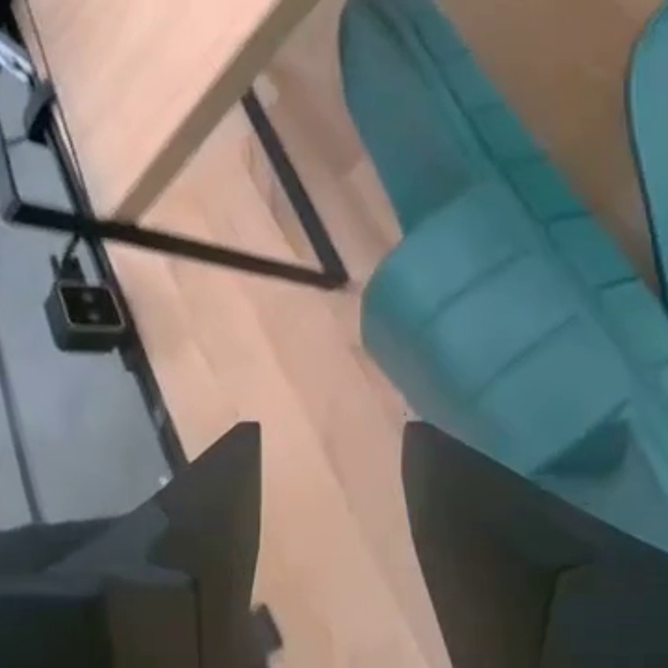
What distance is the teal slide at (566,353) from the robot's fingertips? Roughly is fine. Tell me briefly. That's about 76 millimetres.
